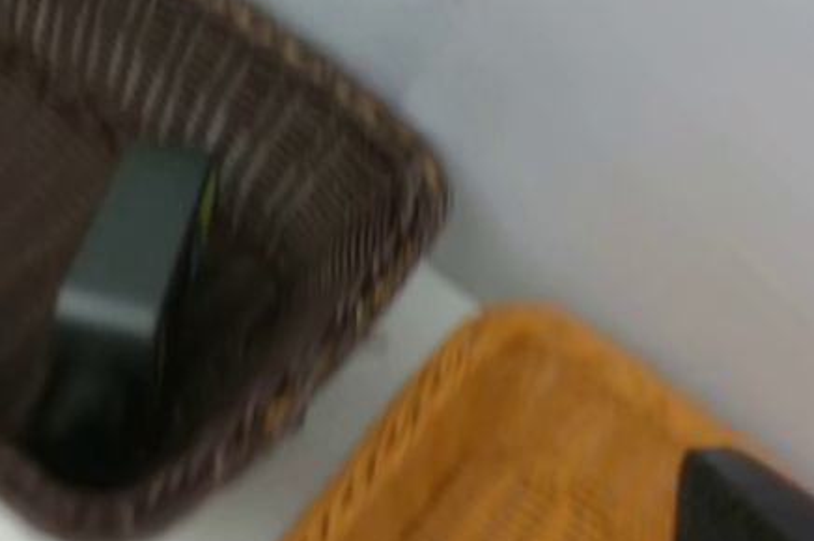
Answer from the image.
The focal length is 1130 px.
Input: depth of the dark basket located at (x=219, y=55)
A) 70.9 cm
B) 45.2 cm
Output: B
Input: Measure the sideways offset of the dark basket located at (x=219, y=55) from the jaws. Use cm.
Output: Left 0.8 cm
